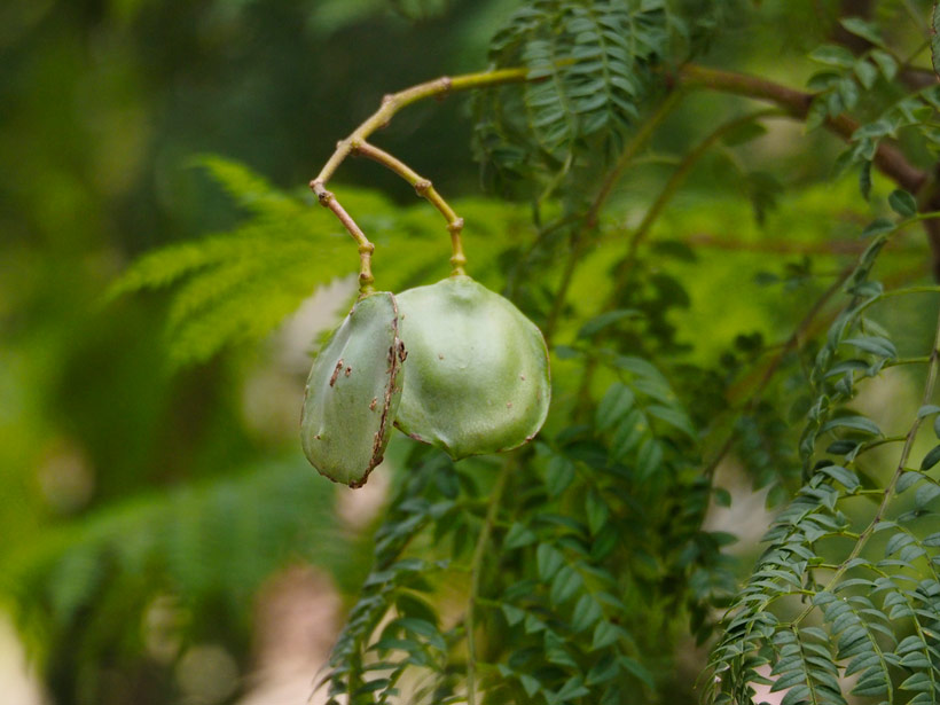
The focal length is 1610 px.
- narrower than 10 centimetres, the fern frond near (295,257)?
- Yep.
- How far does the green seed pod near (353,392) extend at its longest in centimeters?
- Approximately 5.3 centimetres.
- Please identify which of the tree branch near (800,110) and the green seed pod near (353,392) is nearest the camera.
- The green seed pod is closest.
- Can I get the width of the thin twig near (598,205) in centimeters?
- Close to 0.4 centimetres.
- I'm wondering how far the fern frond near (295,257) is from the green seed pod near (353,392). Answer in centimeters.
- The distance is about 32.2 centimetres.
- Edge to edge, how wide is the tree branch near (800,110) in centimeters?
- I'd say 0.9 centimetres.
